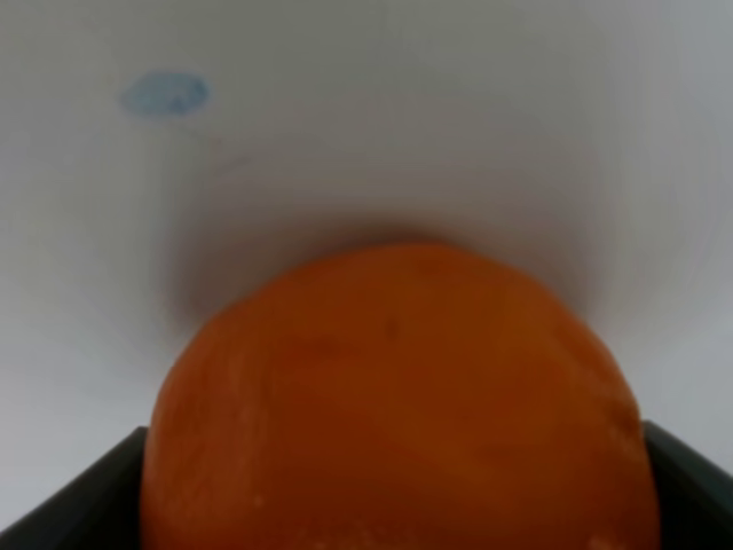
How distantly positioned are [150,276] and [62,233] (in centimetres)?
1.6

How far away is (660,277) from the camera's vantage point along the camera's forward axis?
0.13 m

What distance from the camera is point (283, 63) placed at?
0.330 feet

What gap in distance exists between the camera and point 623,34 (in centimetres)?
9.9

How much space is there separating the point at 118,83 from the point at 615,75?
0.07 meters

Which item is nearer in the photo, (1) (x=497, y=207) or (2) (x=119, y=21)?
(2) (x=119, y=21)

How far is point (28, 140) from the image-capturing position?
0.350 ft

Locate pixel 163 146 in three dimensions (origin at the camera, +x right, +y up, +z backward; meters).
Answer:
(-0.031, 0.019, -0.108)

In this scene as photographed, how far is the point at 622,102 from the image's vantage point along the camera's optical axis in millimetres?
105

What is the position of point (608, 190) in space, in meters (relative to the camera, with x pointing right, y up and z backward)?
(0.040, 0.013, -0.115)

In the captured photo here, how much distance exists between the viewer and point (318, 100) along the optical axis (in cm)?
10.4

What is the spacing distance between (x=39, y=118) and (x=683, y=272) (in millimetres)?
110

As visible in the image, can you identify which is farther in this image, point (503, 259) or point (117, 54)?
point (503, 259)

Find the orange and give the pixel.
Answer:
(401, 391)

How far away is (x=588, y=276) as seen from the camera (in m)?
0.13

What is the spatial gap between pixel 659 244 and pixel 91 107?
95 millimetres

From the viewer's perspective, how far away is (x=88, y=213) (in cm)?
11.5
